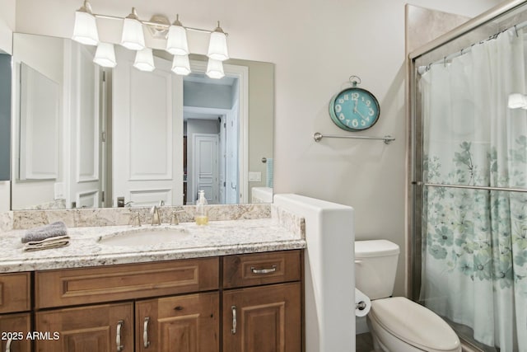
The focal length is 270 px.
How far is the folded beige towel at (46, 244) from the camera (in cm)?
106.9
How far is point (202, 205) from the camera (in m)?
1.592
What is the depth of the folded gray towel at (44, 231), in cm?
111.9
